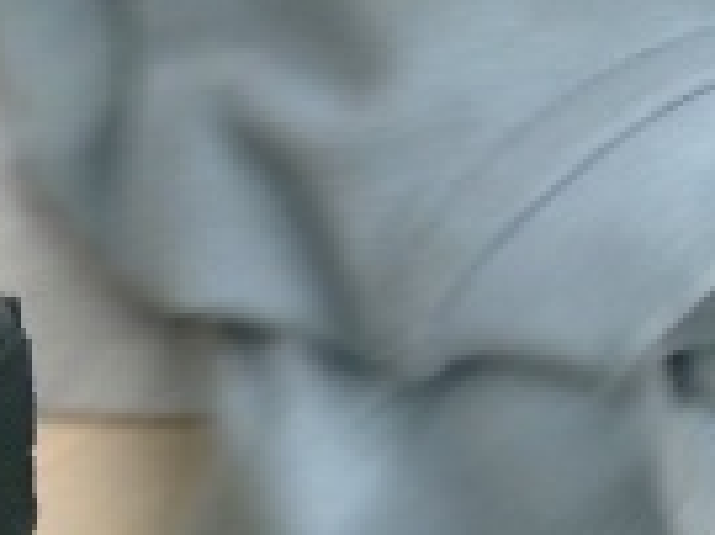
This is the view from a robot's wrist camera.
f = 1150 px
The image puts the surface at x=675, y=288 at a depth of five inches.
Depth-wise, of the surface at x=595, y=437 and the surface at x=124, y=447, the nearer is the surface at x=595, y=437.
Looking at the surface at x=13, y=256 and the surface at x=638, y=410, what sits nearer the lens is the surface at x=638, y=410.
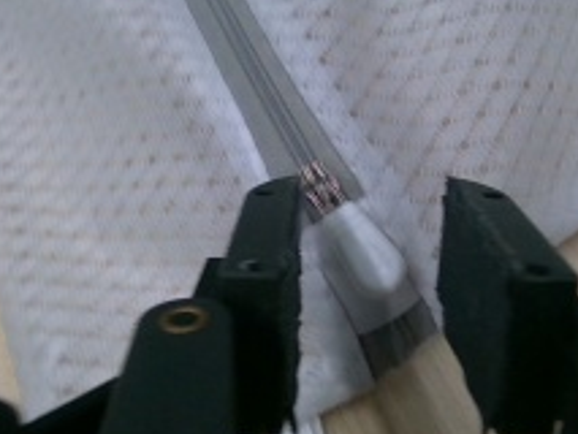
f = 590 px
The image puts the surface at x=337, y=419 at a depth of five inches.
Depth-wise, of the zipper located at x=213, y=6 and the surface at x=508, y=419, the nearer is the surface at x=508, y=419.
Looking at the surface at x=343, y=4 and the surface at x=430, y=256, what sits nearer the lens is the surface at x=430, y=256.
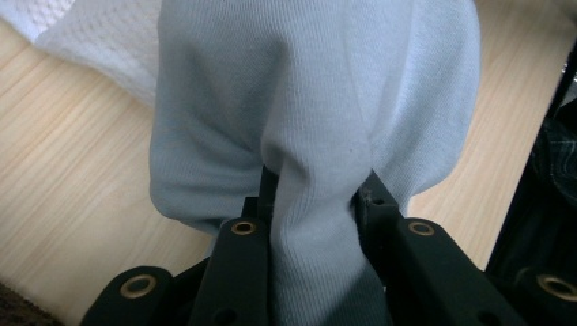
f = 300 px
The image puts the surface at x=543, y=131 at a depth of twelve inches.
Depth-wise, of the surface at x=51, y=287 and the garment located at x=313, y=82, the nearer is the garment located at x=313, y=82.
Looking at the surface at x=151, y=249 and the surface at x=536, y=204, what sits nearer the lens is the surface at x=151, y=249.
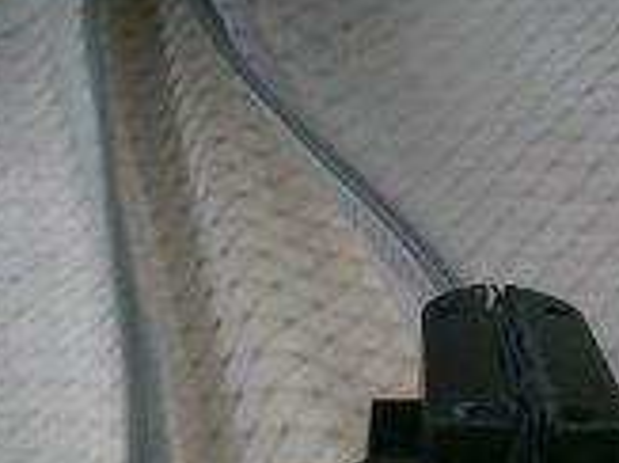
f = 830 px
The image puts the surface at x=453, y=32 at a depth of seven inches.
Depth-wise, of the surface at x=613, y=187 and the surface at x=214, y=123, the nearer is the surface at x=613, y=187.
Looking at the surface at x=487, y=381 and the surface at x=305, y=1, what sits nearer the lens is the surface at x=487, y=381.
